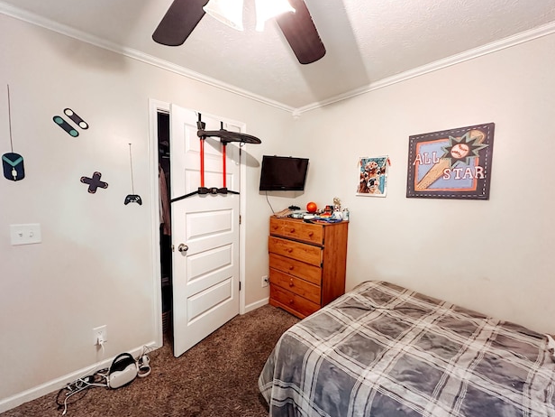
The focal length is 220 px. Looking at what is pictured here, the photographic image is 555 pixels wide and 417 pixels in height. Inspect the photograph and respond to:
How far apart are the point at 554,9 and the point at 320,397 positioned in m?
2.45

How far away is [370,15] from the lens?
132cm

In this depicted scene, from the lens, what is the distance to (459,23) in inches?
54.7

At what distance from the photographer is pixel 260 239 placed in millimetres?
2663

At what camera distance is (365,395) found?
0.99m

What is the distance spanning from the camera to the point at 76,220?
1.53m

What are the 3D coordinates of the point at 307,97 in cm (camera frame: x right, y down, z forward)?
(33, -123, 250)

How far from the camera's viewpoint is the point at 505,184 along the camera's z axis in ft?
5.18

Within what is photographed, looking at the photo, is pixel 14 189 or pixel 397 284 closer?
pixel 14 189

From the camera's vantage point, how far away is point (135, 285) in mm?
1809

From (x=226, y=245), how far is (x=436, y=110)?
222cm

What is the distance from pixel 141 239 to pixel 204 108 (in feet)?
4.27

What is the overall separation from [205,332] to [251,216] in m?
1.23

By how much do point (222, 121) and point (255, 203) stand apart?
0.92m

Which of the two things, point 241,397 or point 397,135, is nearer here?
point 241,397

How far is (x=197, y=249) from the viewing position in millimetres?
2007

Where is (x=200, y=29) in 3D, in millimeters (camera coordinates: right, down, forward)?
(-495, -1145, 1424)

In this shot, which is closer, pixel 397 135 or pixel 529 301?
pixel 529 301

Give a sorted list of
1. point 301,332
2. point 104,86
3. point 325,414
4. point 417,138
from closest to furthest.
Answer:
point 325,414 < point 301,332 < point 104,86 < point 417,138

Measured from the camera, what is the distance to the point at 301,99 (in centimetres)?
255

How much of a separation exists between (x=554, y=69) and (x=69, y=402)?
372 cm

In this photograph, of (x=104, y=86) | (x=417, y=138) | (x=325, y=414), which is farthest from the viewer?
(x=417, y=138)

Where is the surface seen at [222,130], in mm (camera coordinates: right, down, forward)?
(-490, -686, 1958)
